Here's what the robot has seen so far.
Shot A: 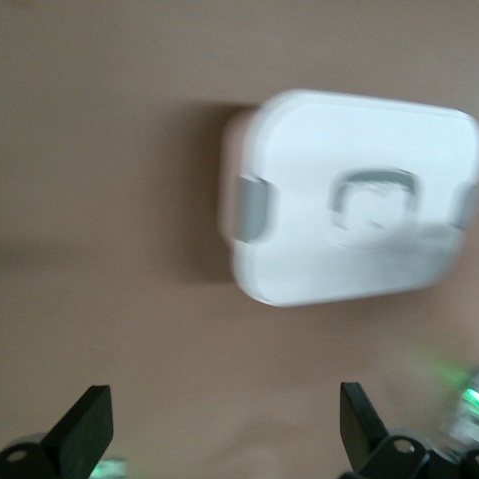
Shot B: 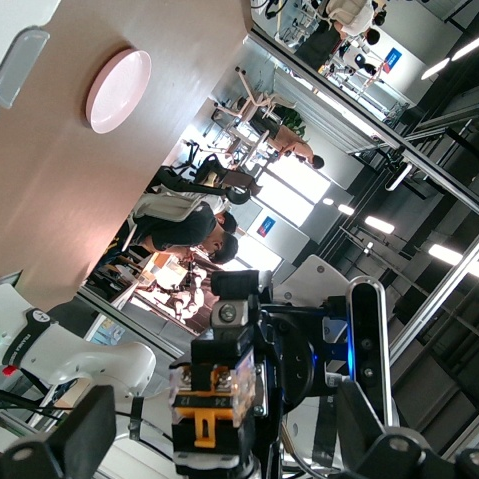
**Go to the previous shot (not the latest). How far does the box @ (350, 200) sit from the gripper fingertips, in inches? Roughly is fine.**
13 inches

